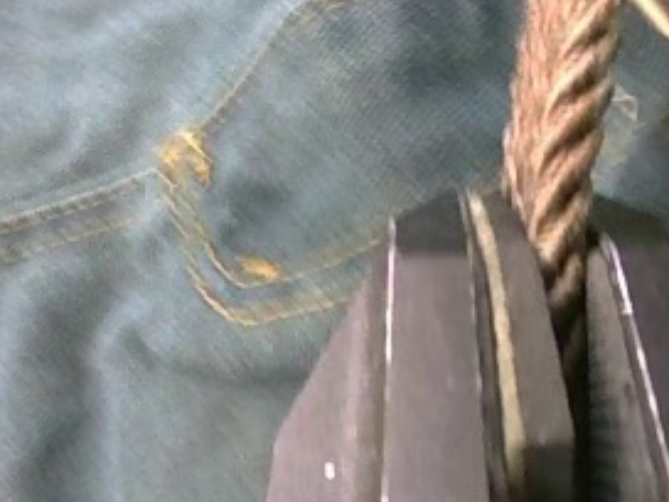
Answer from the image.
From where the picture was taken, the spot at pixel (377, 139) is about 14.7 centimeters away.
Checking the spot at pixel (156, 446) against the spot at pixel (569, 178), the farther from the camera turns out to be the spot at pixel (156, 446).
The camera sees the spot at pixel (485, 3) at a depth of 14.4 centimeters.
The spot at pixel (589, 1) and the spot at pixel (141, 446) differ in depth, and the closer of them is the spot at pixel (589, 1).
Measured point to point, the spot at pixel (589, 1) and the spot at pixel (485, 3) are 6.8 centimeters apart.
Looking through the camera, the spot at pixel (559, 431) is about 6.4 centimeters away.
Going straight from the spot at pixel (156, 446) to the spot at pixel (569, 178) covers 12.1 centimeters.
